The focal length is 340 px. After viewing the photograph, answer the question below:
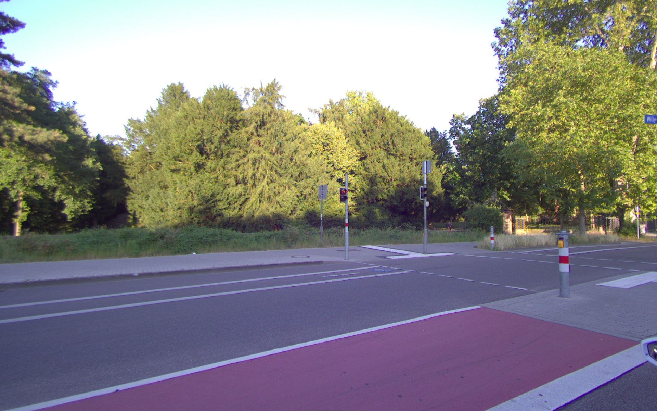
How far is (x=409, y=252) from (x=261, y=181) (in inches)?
846

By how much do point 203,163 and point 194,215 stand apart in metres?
5.50

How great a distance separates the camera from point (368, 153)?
4146 cm

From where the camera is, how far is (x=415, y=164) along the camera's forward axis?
37.6 meters

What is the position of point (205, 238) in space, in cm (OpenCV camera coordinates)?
(-591, 138, 1591)

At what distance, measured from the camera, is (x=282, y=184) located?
3596 centimetres

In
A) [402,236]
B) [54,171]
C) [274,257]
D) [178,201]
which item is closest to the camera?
[274,257]

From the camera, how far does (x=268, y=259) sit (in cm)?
1201

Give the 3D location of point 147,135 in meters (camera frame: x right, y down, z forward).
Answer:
(-21.17, -8.00, 38.89)

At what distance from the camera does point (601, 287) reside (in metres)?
7.28

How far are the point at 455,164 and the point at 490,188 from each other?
6088 mm

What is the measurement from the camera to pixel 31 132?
26.5m

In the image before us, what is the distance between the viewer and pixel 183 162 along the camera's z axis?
32.3 meters

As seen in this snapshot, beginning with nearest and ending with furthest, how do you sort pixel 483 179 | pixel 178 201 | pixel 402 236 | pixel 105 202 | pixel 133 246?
1. pixel 133 246
2. pixel 402 236
3. pixel 178 201
4. pixel 483 179
5. pixel 105 202

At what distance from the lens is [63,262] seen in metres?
11.2

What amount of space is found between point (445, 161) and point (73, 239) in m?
47.4

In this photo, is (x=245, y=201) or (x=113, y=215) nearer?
(x=245, y=201)

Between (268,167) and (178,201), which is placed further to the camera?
(268,167)

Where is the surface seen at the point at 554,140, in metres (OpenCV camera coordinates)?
(16.28, -4.72, 24.55)

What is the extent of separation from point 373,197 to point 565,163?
21.3m

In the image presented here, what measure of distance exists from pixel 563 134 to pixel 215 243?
23654 mm

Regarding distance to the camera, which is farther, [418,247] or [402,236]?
[402,236]

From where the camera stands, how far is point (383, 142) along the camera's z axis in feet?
141
